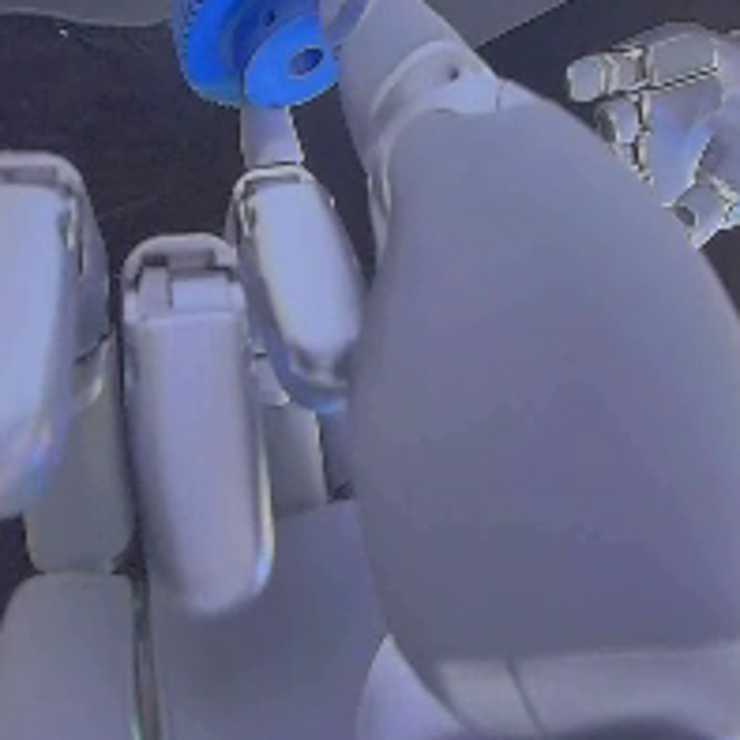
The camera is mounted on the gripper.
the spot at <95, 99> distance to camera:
683 millimeters
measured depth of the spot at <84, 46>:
666 millimeters
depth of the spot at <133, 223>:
721 millimeters
